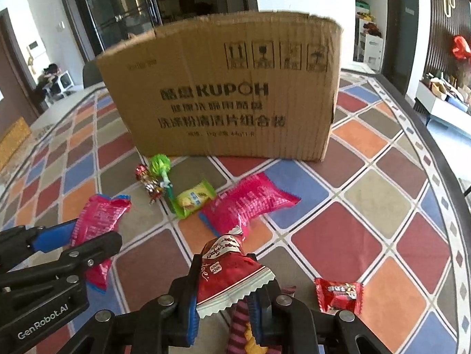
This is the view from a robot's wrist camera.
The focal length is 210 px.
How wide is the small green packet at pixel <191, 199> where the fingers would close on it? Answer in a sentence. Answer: My estimate is 2.1 cm.
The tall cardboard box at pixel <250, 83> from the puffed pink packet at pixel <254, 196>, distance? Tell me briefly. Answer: Straight line: 9.5 cm.
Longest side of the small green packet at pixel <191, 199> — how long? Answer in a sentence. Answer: It measures roughly 4.4 cm.
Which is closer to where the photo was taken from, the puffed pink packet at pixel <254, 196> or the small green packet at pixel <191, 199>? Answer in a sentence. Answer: The puffed pink packet is the nearer one.
